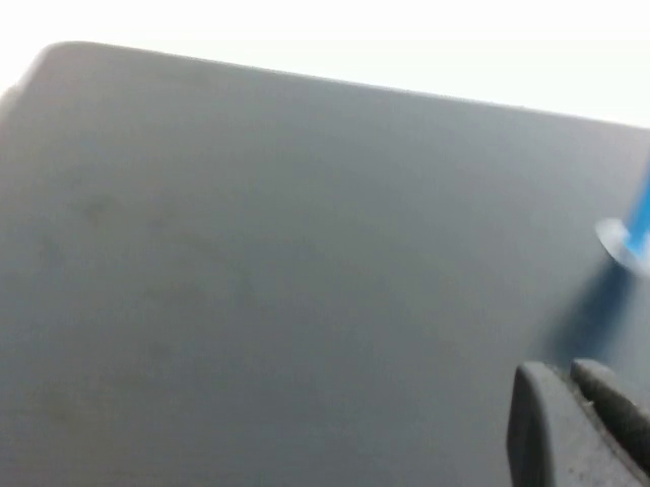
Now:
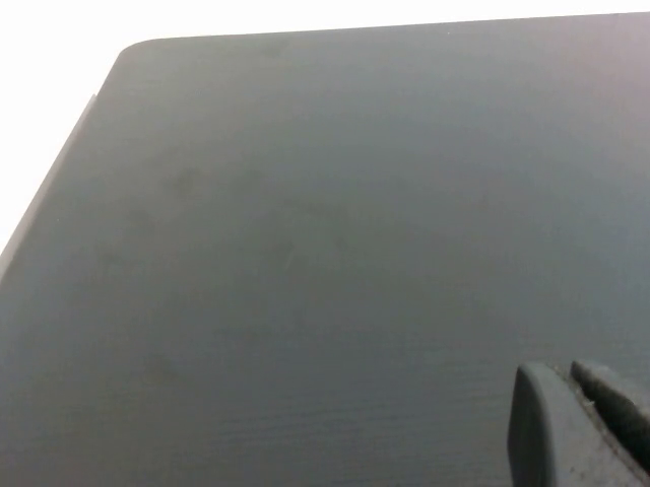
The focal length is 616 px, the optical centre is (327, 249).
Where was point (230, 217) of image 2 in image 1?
[138, 253]
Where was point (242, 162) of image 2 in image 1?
[157, 196]
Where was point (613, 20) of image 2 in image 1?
[512, 111]
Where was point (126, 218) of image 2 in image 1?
[32, 239]
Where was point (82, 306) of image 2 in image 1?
out of view
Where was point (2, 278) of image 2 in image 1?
out of view
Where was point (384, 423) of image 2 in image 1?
out of view
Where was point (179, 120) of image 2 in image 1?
[98, 138]
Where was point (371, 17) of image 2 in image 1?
[300, 62]
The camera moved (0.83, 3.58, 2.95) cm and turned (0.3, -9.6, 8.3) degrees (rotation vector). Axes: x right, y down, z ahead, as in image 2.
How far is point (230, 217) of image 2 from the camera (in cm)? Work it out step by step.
Same point in image 1: (138, 253)
Lens distortion: small
Corrected for the turn = (138, 253) rotated by (-0.3, 9.6, -8.3) degrees = (249, 275)
Shift in y = 275 − 217 = 58 px
Pixels from centre = 275 − 249 = 26 px
Depth = (focal length × move down − pixels from centre × move ahead) / shift = (616 × 3.58 − 26 × 2.95) / 58 = (2205.28 − 76.7) / 58 = 2128.58 / 58 = 36.7 cm
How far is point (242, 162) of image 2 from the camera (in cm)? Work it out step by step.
Same point in image 1: (157, 196)
Lens distortion: small
Corrected for the turn = (157, 196) rotated by (-0.3, 9.6, -8.3) degrees = (258, 218)
Shift in y = 218 − 162 = 56 px
Pixels from centre = 218 − 249 = -31 px
Depth = (focal length × move down − pixels from centre × move ahead) / shift = (616 × 3.58 − (-31) × 2.95) / 56 = (2205.28 − (-91.45)) / 56 = 2296.73 / 56 = 41.0 cm
